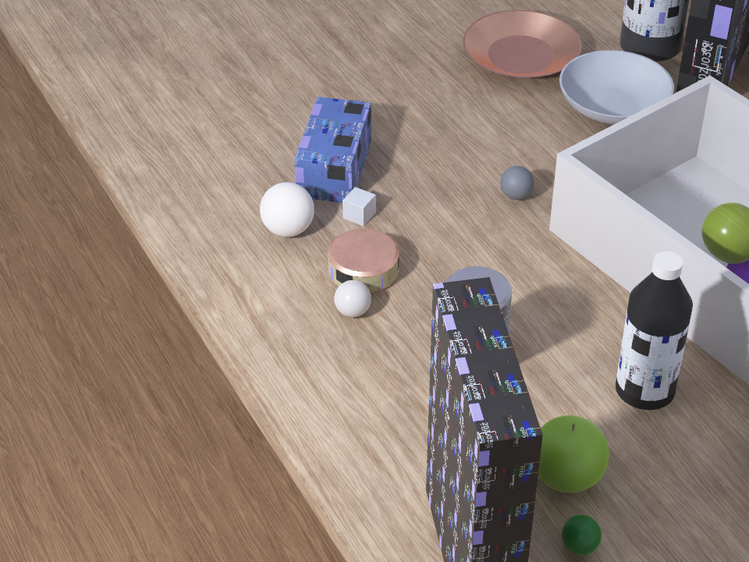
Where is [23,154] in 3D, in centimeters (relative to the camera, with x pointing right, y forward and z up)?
(-70.0, 296.8, 25.2)

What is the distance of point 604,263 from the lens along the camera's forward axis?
1.779m

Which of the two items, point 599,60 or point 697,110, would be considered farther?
point 599,60

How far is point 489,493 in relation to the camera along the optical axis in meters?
1.254

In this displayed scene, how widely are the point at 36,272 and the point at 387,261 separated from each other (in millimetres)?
1156

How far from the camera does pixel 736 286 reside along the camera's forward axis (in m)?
1.598

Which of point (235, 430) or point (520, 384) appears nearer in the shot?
point (520, 384)

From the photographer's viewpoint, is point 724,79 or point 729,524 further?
point 724,79

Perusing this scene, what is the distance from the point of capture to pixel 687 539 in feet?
4.920

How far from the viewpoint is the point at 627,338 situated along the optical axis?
158.1cm

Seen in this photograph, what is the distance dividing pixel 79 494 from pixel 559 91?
3.212 ft

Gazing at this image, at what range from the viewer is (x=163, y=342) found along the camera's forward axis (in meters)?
2.587

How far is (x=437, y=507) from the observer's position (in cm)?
148.1

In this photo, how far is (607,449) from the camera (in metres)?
1.519

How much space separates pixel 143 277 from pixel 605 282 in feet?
3.819

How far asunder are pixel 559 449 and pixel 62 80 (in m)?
0.961

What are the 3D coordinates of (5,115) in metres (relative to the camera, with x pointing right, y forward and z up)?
(-0.761, 3.063, 0.342)
